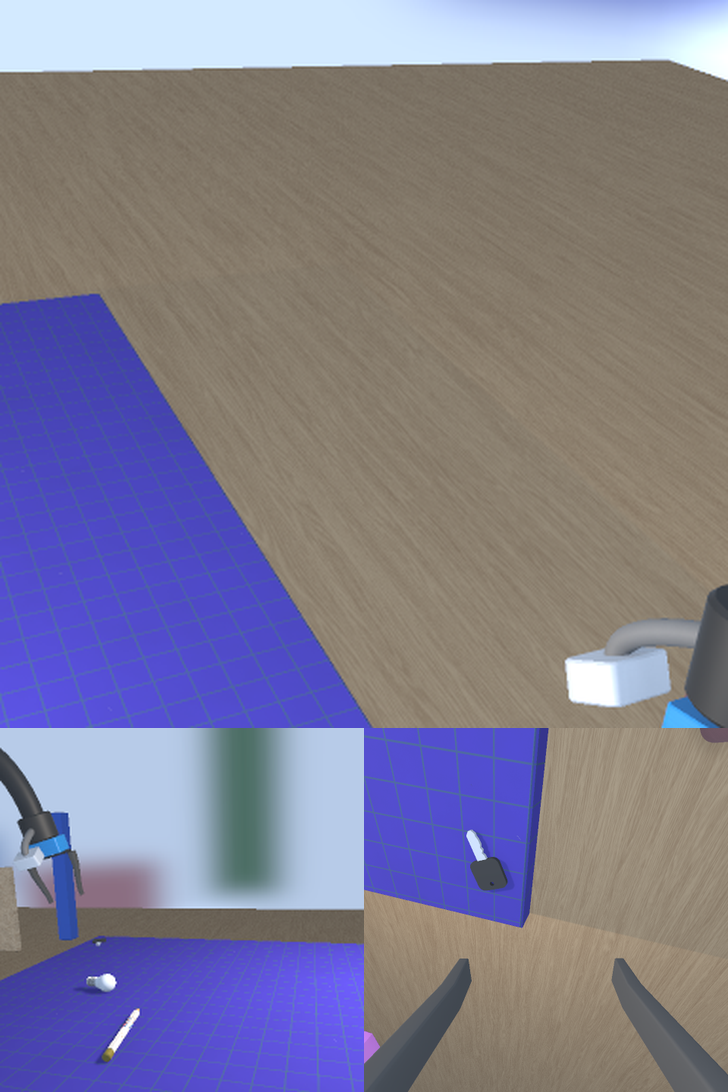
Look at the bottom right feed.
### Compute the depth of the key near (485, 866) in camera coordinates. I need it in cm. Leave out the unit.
19.9

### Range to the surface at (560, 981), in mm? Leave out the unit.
1186

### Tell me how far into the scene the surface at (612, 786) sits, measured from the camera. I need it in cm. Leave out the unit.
67.8

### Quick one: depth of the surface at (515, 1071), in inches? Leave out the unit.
74.5

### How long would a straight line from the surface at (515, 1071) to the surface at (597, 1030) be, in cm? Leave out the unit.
96.9

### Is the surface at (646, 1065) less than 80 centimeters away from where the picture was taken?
No

